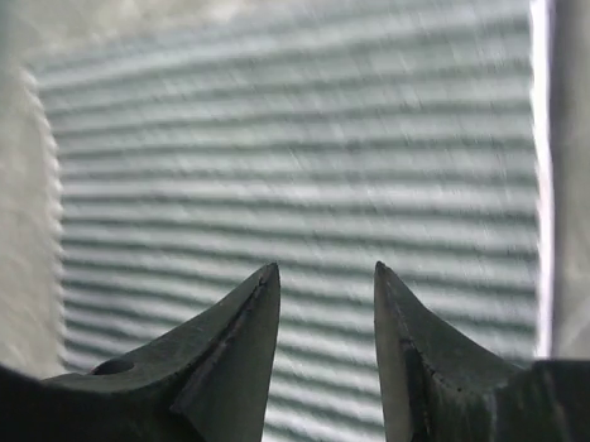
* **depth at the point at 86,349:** 40.6 centimeters
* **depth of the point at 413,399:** 6.8 centimeters
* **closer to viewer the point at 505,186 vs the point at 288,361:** the point at 505,186
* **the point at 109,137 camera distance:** 37.4 centimeters
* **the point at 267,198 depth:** 29.1 centimeters
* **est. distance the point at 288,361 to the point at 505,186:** 15.5 centimeters
